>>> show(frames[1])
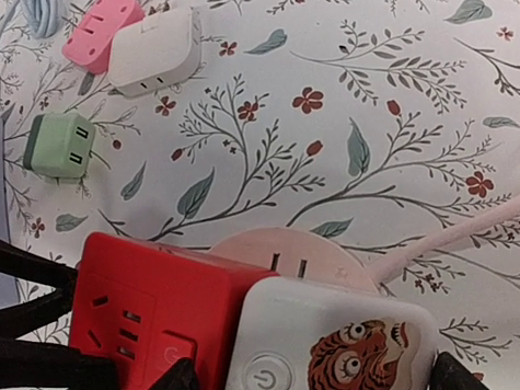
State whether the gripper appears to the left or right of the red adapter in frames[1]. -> Right
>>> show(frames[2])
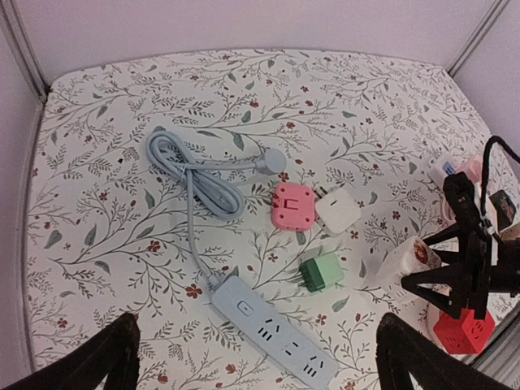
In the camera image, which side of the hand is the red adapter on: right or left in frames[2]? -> Right
